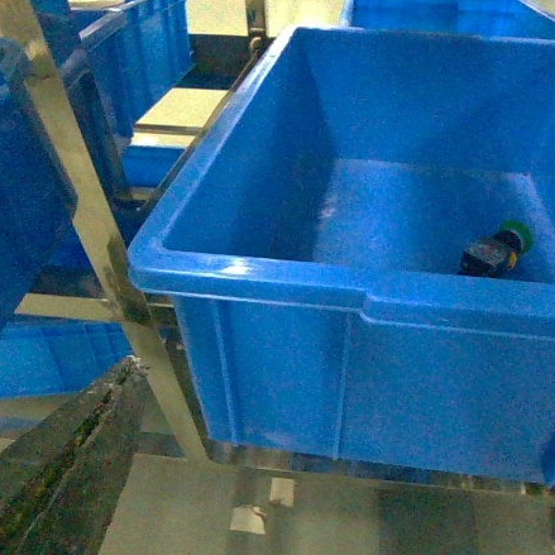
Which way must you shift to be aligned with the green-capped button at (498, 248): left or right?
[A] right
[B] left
[A]
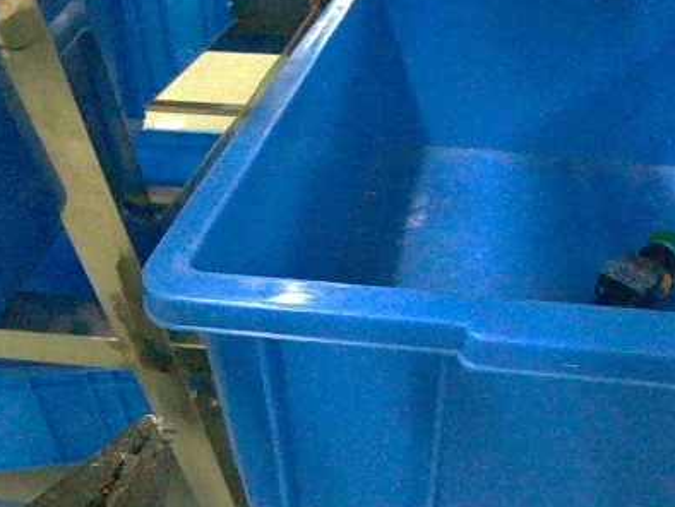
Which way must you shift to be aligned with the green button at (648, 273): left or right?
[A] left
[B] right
[B]
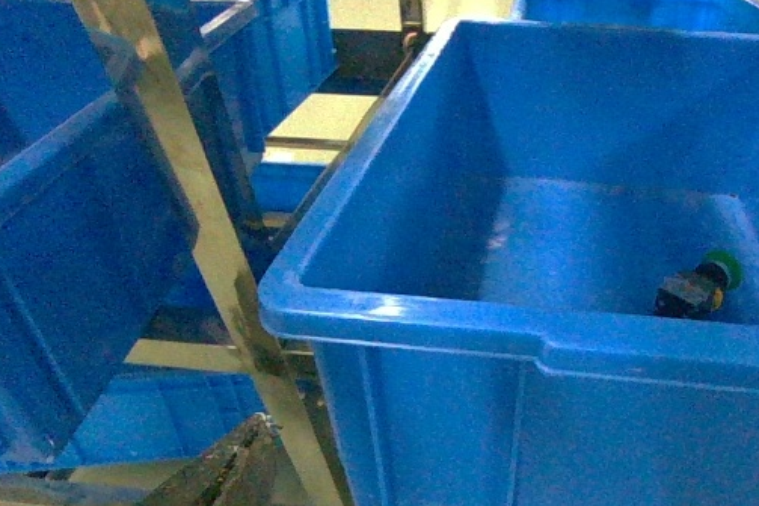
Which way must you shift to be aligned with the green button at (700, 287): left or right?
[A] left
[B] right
[B]
